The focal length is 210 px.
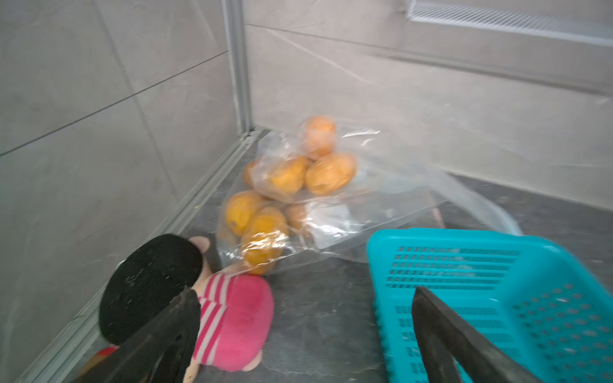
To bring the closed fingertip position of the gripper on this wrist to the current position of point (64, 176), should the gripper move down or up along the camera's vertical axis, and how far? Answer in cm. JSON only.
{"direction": "up", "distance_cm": 5.7}

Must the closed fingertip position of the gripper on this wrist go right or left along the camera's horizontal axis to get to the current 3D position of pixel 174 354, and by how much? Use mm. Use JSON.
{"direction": "left", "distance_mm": 51}

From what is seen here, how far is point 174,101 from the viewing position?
1.271 feet

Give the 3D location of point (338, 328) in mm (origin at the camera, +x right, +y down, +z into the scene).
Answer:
(43, 177, 279)

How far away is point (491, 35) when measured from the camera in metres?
0.396

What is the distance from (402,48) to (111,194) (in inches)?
22.62

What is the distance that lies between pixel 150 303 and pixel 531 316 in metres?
0.464

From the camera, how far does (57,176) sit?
252 mm

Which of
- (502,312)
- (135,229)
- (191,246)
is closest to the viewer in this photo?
(191,246)

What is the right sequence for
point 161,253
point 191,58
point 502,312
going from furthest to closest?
1. point 191,58
2. point 502,312
3. point 161,253

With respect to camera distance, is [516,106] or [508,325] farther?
[516,106]

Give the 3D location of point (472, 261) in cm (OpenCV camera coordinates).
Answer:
(22.2, 9.8, 28.5)

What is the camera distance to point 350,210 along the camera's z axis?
315mm

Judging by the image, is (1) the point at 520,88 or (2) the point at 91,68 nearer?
(2) the point at 91,68

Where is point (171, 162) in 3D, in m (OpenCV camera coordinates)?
(-0.258, -0.037, 0.411)

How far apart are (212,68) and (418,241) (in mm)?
495

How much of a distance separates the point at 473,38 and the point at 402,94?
0.481 ft

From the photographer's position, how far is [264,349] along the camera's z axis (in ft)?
0.852

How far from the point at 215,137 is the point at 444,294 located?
0.538m

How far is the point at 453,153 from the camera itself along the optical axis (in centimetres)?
54.4

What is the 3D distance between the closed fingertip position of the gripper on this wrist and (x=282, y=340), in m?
0.219

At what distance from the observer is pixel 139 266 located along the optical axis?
0.229m

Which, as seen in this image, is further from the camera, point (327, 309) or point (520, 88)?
point (520, 88)

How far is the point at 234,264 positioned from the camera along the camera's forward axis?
26.9 cm

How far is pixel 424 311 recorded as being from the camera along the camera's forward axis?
7.8cm

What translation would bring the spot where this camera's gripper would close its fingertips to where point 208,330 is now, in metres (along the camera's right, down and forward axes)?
(-0.102, 0.093, 0.127)

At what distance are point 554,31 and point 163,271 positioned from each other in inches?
23.10
